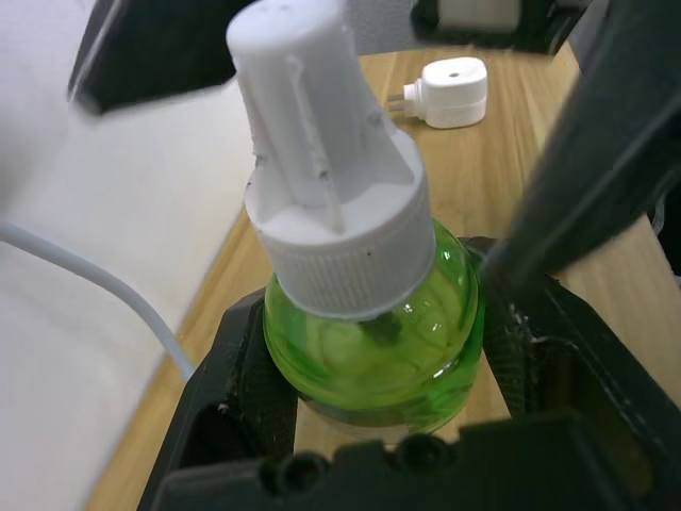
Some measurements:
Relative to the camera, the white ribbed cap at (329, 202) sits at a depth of 58 mm.
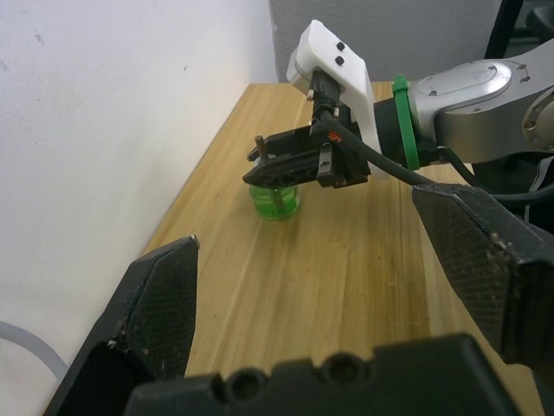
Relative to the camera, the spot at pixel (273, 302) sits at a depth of 257 mm.
